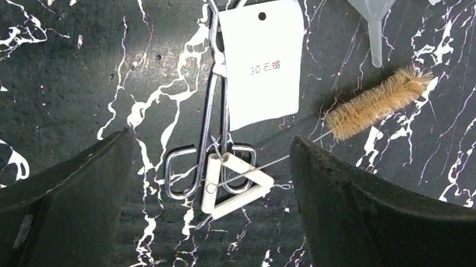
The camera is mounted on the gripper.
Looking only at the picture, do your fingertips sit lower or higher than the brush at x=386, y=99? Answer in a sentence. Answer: The fingertips are lower in the picture.
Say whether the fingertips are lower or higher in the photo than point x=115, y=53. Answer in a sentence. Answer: The fingertips are lower in the photo.
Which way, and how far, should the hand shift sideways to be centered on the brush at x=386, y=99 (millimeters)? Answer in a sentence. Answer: Compared with the fingertips, the brush at x=386, y=99 sits off to the side by 144 millimeters to the right.
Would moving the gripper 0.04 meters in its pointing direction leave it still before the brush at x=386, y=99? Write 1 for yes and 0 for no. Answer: 1
